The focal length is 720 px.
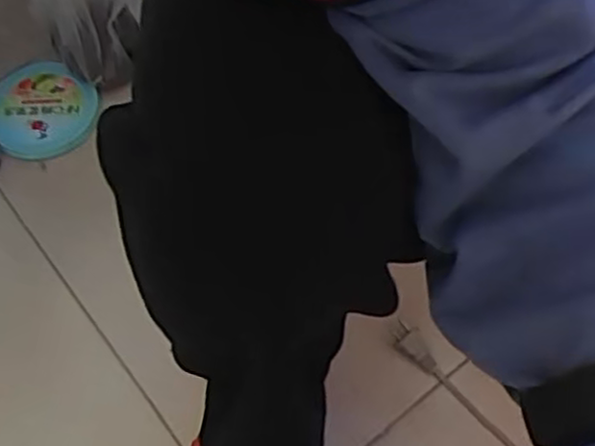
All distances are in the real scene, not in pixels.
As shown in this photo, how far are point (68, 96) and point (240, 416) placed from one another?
482 mm

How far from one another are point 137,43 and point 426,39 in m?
0.620

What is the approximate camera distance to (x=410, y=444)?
2.171ft

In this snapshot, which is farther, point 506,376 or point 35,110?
point 35,110

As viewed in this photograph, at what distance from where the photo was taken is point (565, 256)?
284 mm

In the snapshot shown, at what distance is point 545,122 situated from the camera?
0.925 feet

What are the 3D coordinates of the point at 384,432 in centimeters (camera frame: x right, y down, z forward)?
(8.0, 19.2, 66.6)

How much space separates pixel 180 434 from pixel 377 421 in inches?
7.12

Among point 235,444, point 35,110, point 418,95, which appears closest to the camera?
point 418,95

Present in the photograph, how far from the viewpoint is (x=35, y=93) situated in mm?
837

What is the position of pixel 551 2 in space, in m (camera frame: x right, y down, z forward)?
(0.095, -0.083, 0.275)

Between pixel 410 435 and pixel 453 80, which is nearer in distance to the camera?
pixel 453 80

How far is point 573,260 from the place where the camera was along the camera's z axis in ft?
0.927

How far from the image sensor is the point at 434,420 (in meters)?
0.672

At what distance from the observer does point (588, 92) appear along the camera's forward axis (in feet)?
0.945

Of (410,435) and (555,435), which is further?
(410,435)

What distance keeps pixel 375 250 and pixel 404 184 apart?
6.7cm

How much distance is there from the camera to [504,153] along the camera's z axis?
0.275m

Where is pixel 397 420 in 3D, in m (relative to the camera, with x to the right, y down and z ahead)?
(0.092, 0.182, 0.671)

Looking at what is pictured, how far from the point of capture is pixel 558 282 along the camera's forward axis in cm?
28.3

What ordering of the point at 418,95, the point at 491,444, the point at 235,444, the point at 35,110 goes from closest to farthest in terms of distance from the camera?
the point at 418,95 < the point at 235,444 < the point at 491,444 < the point at 35,110

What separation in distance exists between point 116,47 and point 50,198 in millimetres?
189

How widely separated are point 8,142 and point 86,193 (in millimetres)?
114
